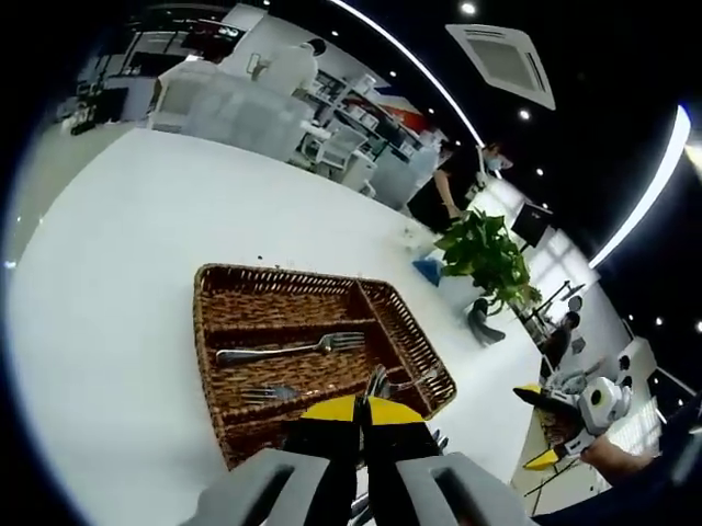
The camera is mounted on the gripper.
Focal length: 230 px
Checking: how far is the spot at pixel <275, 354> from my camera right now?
25.2 centimeters
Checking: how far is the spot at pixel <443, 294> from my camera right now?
73.6 centimeters
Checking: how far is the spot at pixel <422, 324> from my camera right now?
53.2 centimeters
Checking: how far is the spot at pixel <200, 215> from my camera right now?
32.6 centimeters
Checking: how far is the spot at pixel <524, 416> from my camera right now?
52.7 centimeters
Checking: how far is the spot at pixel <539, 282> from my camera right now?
395.9 centimeters
